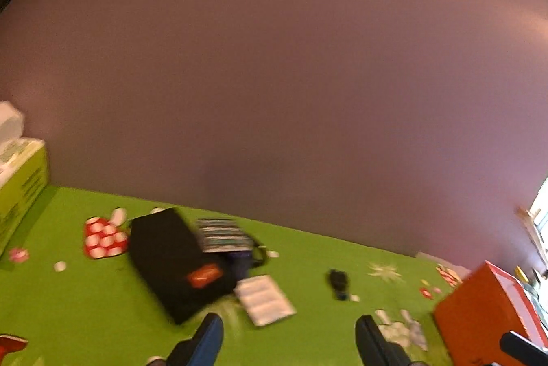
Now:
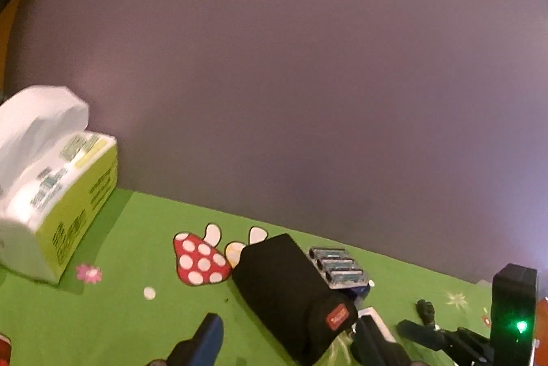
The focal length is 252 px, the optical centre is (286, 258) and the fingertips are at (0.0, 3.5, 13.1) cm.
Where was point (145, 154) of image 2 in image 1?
[68, 152]
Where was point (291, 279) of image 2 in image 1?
[163, 243]
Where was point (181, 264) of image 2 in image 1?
[87, 242]
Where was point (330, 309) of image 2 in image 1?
[194, 269]
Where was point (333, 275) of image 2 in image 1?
[208, 240]
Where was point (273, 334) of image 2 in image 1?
[154, 297]
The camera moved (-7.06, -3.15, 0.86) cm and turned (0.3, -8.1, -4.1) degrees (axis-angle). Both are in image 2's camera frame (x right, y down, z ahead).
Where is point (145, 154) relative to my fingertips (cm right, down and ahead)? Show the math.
Same point in image 1: (68, 152)
Lens distortion: too large to triangulate
Estimated depth ≈ 21.4 cm
Right of the camera ≈ -14.6 cm
Down from the camera ≈ -10.7 cm
From the fingertips = (right, down, depth) - fingertips = (-14.6, -10.7, 21.4) - (0.0, 3.5, 13.1) = (-14.6, -14.2, 8.3) cm
Would the fingertips close on that exact spot? no
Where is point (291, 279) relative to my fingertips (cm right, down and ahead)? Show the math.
Same point in image 1: (163, 243)
Lens distortion: too large to triangulate
Estimated depth ≈ 18.1 cm
Right of the camera = (x - centre x) * depth / focal length = (291 - 286) * 18.1 / 252 = 0.4 cm
Down from the camera = (y - centre y) * depth / focal length = (279 - 258) * 18.1 / 252 = 1.5 cm
From the fingertips = (right, down, depth) - fingertips = (0.4, 1.5, 18.1) - (0.0, 3.5, 13.1) = (0.4, -2.0, 5.0) cm
Would the fingertips close on that exact spot? no
